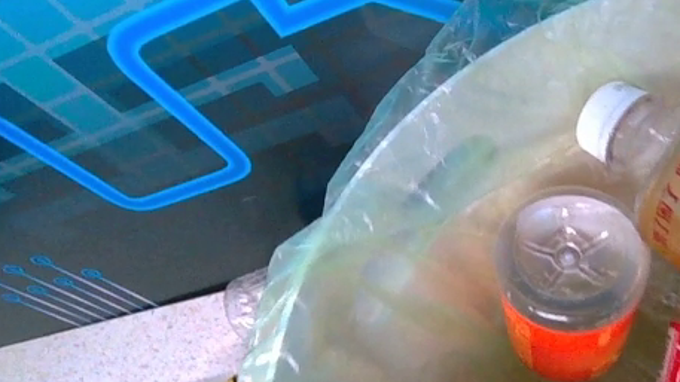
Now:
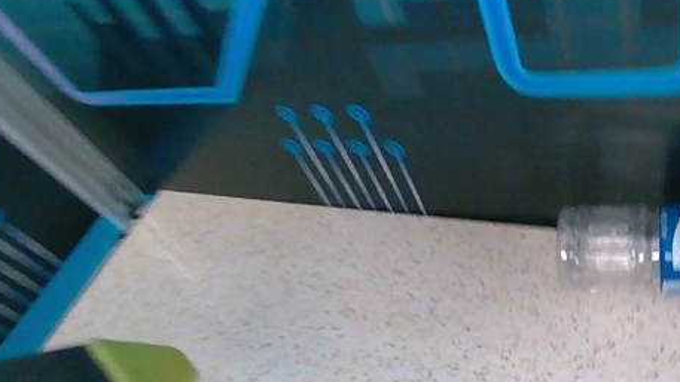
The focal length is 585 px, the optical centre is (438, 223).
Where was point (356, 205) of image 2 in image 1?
[100, 319]
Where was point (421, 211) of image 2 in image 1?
[152, 305]
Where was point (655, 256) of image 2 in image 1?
hidden
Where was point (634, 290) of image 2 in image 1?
hidden
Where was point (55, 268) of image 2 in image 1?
out of view
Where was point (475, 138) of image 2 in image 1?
[142, 247]
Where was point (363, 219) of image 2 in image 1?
[109, 328]
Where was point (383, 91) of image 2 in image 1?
[45, 241]
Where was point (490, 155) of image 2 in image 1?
[162, 254]
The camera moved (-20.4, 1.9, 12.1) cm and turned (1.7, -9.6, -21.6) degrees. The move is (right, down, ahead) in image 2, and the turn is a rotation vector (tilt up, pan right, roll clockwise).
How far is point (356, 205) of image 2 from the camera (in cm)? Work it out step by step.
Match in image 1: (100, 319)
Lens distortion: small
With the camera's turn undone = (100, 319) rotated by (-1.7, 9.6, 21.6) degrees = (204, 224)
Parallax in x = 204 - 356 = -152 px
Pixels from centre = 204 - 438 = -234 px
Depth = (focal length × move right - pixels from centre × move ahead) / parallax = (585 × (-20.4) - (-234) × 12.1) / (-152) = (-11934 - (-2831.4)) / (-152) = -9102.6 / (-152) = 59.9 cm
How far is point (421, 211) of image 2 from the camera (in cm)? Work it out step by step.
Match in image 1: (152, 305)
Lens distortion: small
With the camera's turn undone = (152, 305) rotated by (-1.7, 9.6, 21.6) degrees = (251, 230)
Parallax in x = 251 - 421 = -170 px
Pixels from centre = 251 - 438 = -187 px
Depth = (focal length × move right - pixels from centre × move ahead) / parallax = (585 × (-20.4) - (-187) × 12.1) / (-170) = (-11934 - (-2262.7)) / (-170) = -9671.3 / (-170) = 56.9 cm
